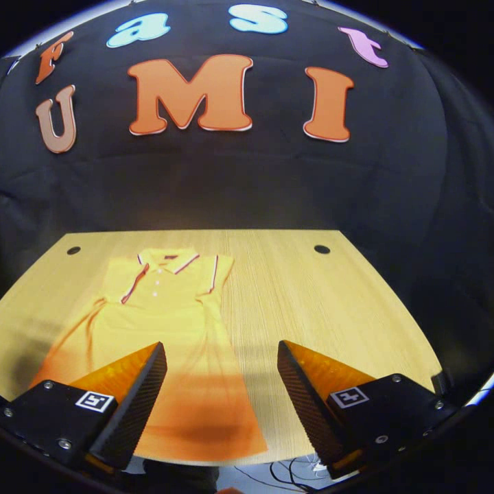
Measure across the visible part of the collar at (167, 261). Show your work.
Real span ≈ 14.9 cm
Opposite edges: (138, 261), (192, 261)
Span in pixels = 192 - 138 = 54 px
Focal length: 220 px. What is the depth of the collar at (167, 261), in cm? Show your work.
Depth = focal length × real span / span in pixels = 220 × 14.9 / 54 = 60.7 cm
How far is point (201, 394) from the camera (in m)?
0.255
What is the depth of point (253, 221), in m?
0.723
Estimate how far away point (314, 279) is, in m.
0.492
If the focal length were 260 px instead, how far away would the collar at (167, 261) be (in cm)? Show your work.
Depth = focal length × real span / span in pixels = 260 × 14.9 / 54 = 71.7 cm
